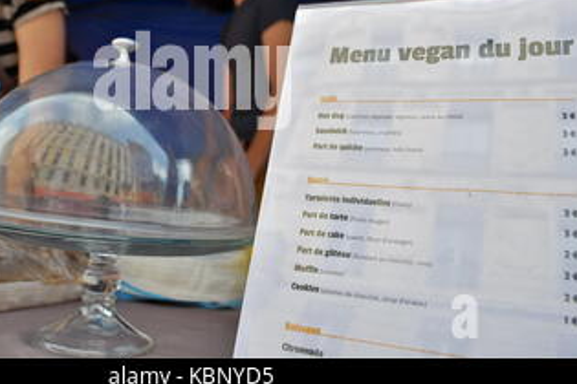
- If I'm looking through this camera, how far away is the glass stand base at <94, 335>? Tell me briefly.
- 1031 mm or so.
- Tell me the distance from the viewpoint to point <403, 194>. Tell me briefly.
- Somewhere near 826 mm.
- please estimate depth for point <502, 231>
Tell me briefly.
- Looks like 784 mm.
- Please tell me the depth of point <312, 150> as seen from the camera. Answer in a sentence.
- Its depth is about 880 mm.
